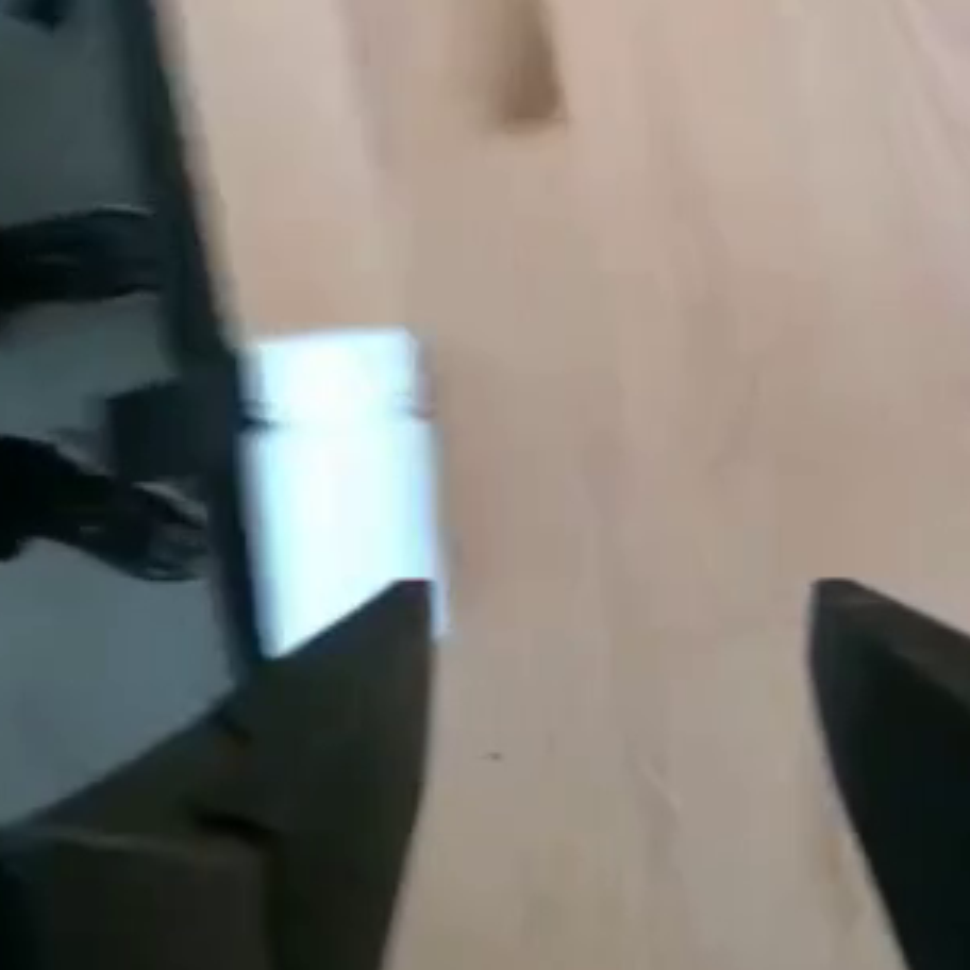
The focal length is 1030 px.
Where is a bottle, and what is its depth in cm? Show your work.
Location: (333, 489)
Opposite edges: (246, 496), (434, 481)
Apparent size = sqrt((434 - 246)^2 + (496 - 481)^2) = 189 px
True size: about 4.9 cm
Depth = focal length * true size / apparent size = 1030 * 4.9 / 189 = 26.7 cm
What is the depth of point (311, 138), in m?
0.256
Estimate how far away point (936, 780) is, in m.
0.079
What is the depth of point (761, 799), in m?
0.240
